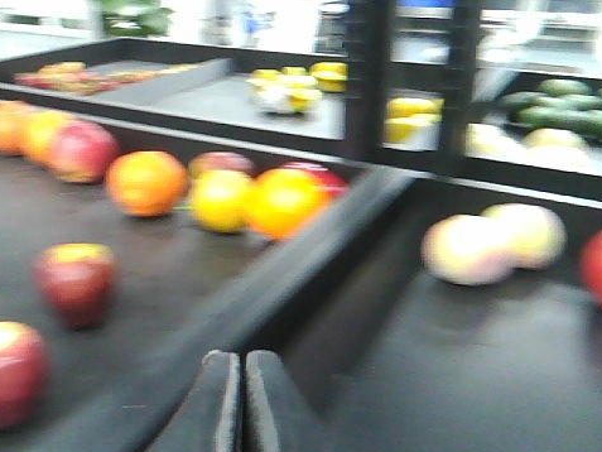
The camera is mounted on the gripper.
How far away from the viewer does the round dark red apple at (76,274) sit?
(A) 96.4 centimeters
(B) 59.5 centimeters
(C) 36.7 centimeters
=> B
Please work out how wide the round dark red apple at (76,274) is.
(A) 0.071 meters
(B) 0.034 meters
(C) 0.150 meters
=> A
